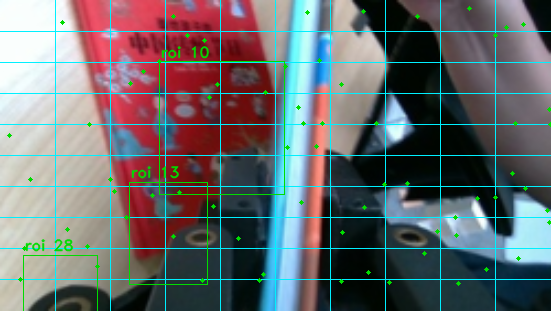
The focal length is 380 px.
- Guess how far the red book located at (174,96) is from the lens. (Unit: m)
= 0.297
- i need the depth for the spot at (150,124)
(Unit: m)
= 0.276
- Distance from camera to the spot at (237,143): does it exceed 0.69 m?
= No
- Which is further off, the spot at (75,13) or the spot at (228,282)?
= spot at (75,13)
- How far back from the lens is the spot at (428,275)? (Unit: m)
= 0.065
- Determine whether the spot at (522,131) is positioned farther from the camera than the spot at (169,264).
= Yes
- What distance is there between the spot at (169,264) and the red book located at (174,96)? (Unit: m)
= 0.248
